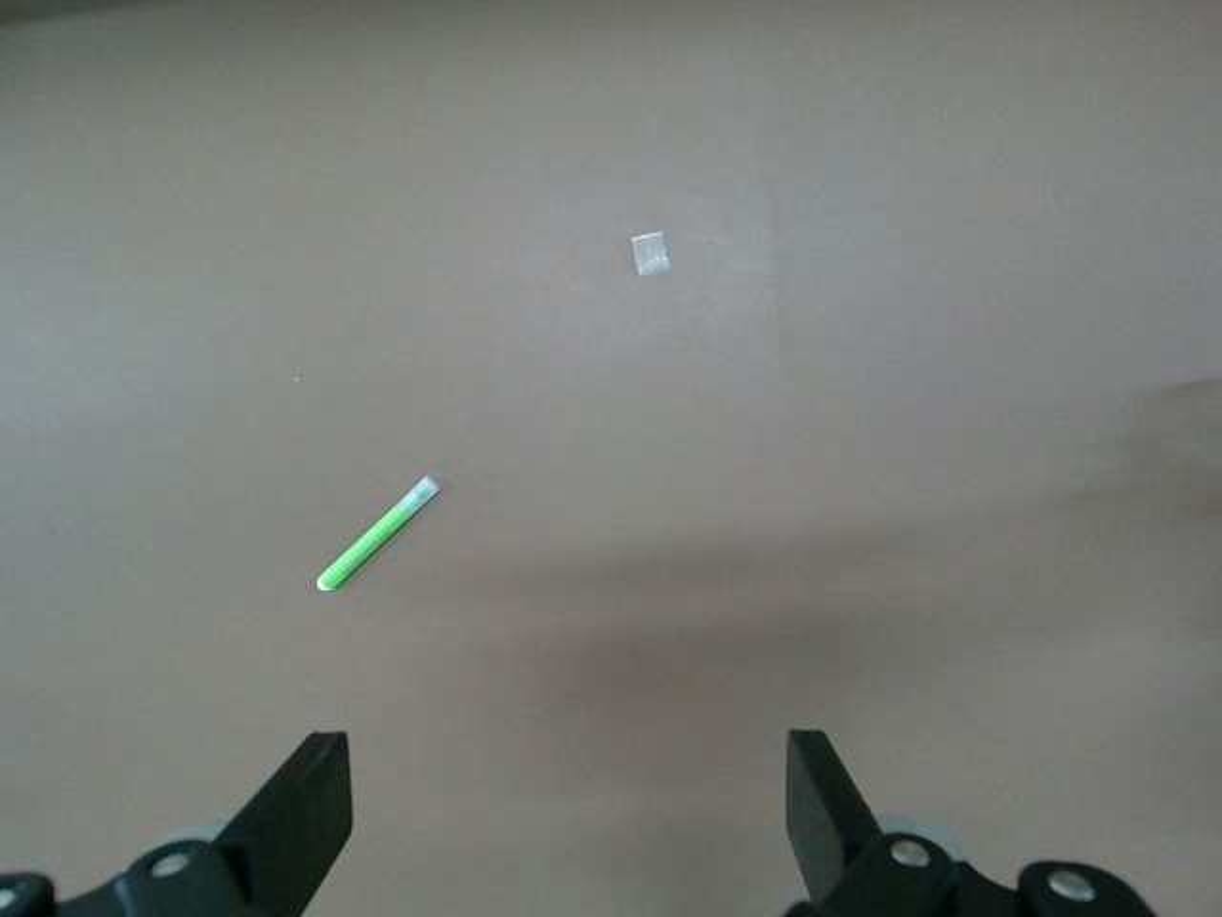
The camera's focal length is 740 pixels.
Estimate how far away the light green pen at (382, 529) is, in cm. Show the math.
True size ≈ 13.4 cm
Edge pixels: (319, 589), (433, 482)
Size in pixels = √((433 - 319)² + (589 - 482)²) = 156 px
Distance from the camera = focal length × true size / size in pixels = 740 × 13.4 / 156 = 63.6 cm
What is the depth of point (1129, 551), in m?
0.55
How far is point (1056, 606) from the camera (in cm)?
56.4
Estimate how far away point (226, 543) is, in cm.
62.7
